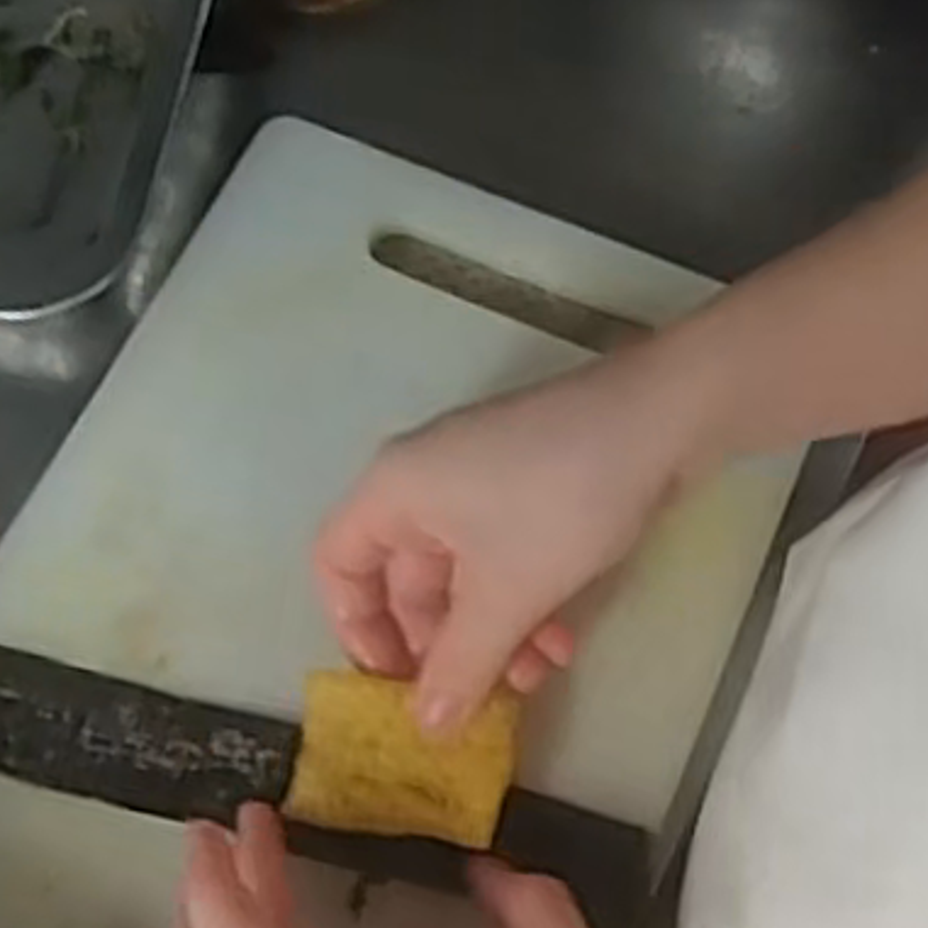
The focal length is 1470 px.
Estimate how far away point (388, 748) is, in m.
0.399
